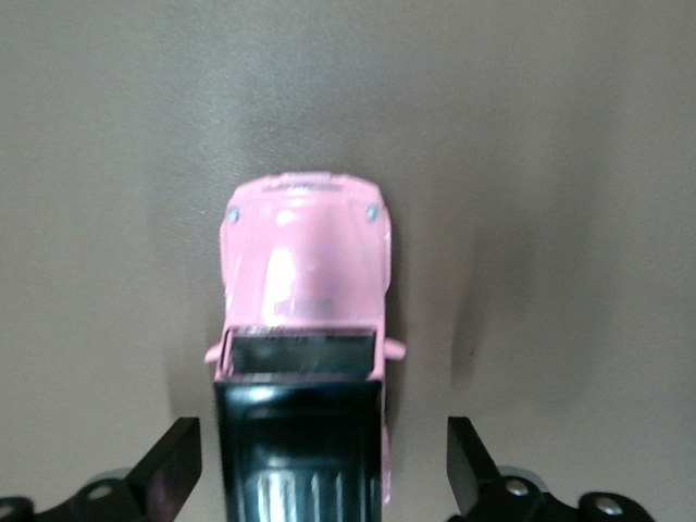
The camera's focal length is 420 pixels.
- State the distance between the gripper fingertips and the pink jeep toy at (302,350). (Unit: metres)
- Around 0.058 m.
